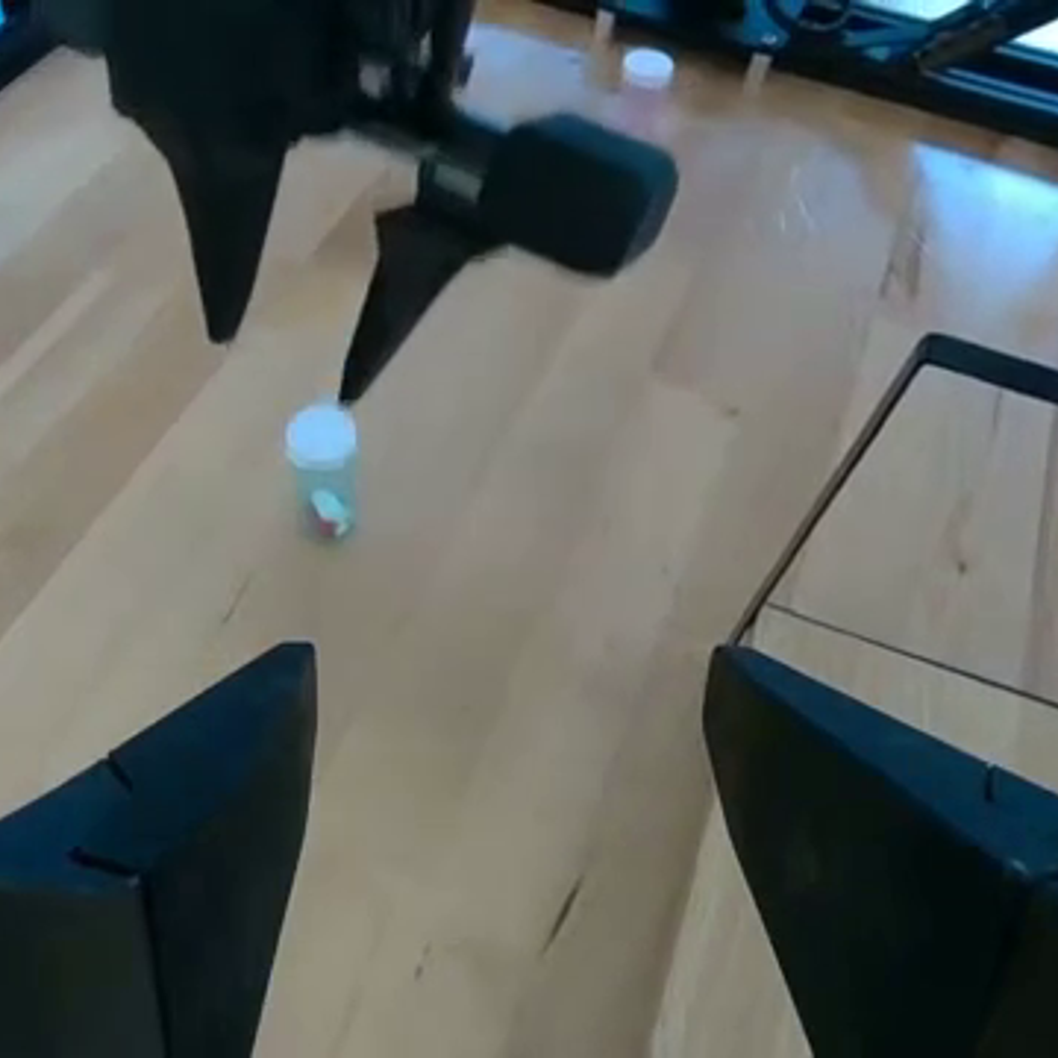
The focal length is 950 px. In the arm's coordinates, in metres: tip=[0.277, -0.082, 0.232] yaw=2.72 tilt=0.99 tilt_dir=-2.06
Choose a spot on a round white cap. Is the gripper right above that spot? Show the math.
Round white cap: pixel (318, 436)
Spot straight below the gripper: (385, 1046)
Offset right in the image ≈ -0.034 m
Offset up in the image ≈ 0.197 m
Image right, in the arm's axes = (cos(yaw), sin(yaw)) = (cos(2.72), sin(2.72)) = (-0.912, 0.409)
Image up, in the arm's axes = (-sin(yaw), cos(yaw)) = (-0.409, -0.912)
Move = offset right · image right + offset up · image up = -0.034 · (-0.912, 0.409) + 0.197 · (-0.409, -0.912) = (-0.050, -0.194) m
Target = tip + move = (0.277, -0.082) + (-0.050, -0.194) = (0.227, -0.276) m
Distance to move = √((-0.050)² + (-0.194)²) = 0.200 m
Lined up (within 0.02 m)? 0.200 ≥ 0.02, so no
